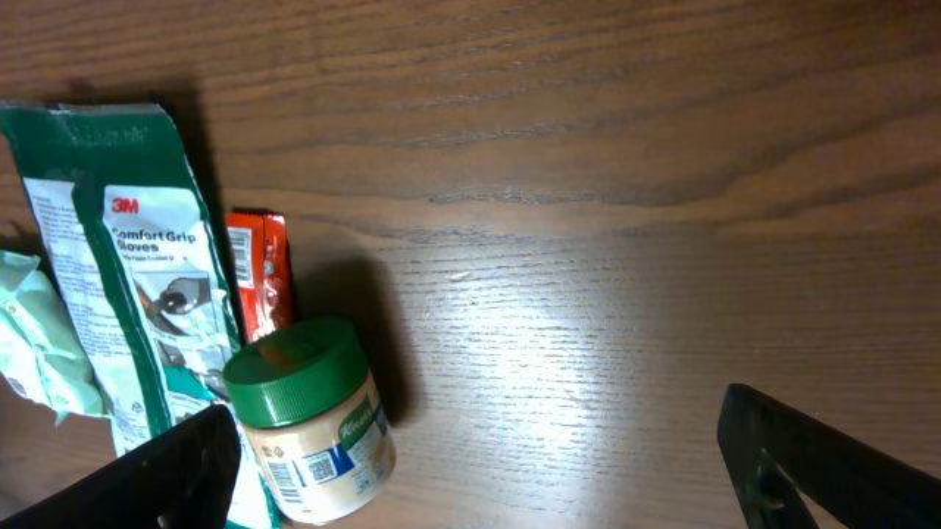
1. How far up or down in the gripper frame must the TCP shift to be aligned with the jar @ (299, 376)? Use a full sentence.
In gripper coordinates, the vertical correction needed to align with the jar @ (299, 376) is 6.3 centimeters down.
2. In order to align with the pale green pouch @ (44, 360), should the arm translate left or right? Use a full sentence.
Relative to the end effector, the pale green pouch @ (44, 360) falls on the left.
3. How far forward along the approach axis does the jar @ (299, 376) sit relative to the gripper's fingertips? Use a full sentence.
The along-axis distance from the fingertips to the jar @ (299, 376) works out to 9.9 centimeters.
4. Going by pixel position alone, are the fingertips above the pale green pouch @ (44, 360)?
No.
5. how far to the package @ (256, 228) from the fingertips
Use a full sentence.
The distance separating the package @ (256, 228) from the fingertips is 20.0 centimeters.
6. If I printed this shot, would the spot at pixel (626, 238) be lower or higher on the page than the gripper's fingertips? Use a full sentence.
In the shot, the spot at pixel (626, 238) appears higher than the gripper's fingertips.
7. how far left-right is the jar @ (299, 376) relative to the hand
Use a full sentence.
The horizontal offset in the image from the tool tip to the jar @ (299, 376) is 7.5 centimeters left.
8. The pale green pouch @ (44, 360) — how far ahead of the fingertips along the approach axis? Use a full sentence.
Looking down the gripper's axis, the fingertips are behind the pale green pouch @ (44, 360) by 18.0 centimeters.
